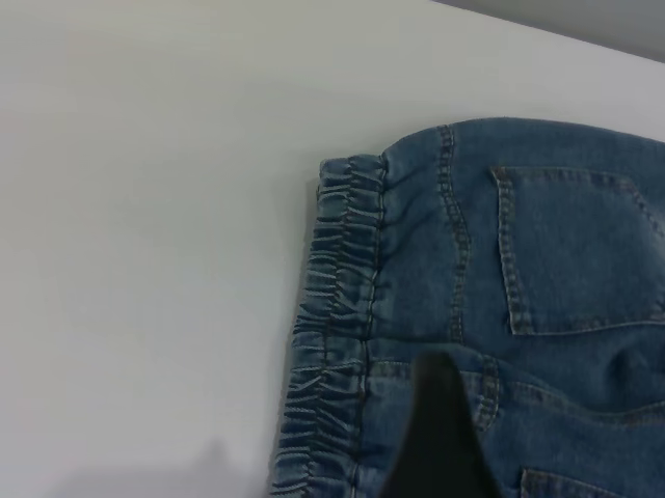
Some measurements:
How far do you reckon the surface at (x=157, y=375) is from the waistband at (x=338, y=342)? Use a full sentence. From the surface at (x=157, y=375) to the waistband at (x=338, y=342) it is 10.0 cm.
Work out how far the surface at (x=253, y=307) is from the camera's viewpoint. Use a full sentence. The camera sees the surface at (x=253, y=307) at a depth of 37.5 cm.
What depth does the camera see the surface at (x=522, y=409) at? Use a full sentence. From where the picture was taken, the surface at (x=522, y=409) is about 36.3 cm away.
